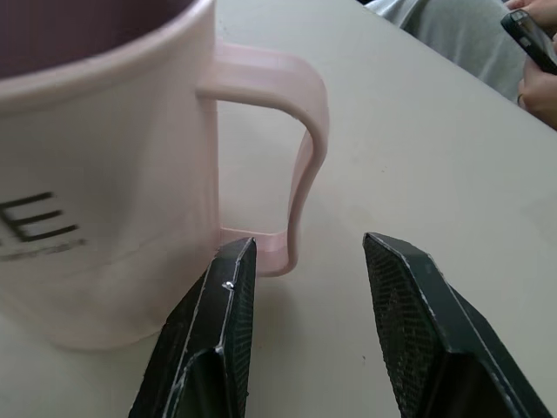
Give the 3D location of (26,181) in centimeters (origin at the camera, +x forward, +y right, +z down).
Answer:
(5.7, -4.1, -0.5)

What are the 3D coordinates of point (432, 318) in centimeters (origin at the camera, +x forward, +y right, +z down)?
(6.1, 2.8, 2.0)

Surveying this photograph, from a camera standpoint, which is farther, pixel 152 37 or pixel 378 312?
pixel 378 312

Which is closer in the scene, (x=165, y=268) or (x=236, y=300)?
(x=236, y=300)

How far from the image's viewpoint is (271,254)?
112mm

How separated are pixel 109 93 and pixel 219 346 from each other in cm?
4.6

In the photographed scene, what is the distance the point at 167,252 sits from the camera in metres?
0.090

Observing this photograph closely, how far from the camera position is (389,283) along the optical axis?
7.9 cm

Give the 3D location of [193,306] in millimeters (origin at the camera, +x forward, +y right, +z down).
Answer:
(66, -15, 19)

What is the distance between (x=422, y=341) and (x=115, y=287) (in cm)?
7.3

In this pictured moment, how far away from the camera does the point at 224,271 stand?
0.072m

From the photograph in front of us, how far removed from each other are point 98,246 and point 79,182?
0.75 inches

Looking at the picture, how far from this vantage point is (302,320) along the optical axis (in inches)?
4.33

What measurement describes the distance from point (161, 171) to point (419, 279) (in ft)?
0.186

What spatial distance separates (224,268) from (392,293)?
3.8 centimetres

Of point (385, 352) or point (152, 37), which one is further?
point (385, 352)

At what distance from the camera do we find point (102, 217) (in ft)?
0.225

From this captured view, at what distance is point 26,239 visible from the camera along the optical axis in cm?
6.5

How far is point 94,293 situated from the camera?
0.087 meters

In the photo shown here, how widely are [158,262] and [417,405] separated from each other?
6.8cm

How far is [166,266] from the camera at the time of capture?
0.094m
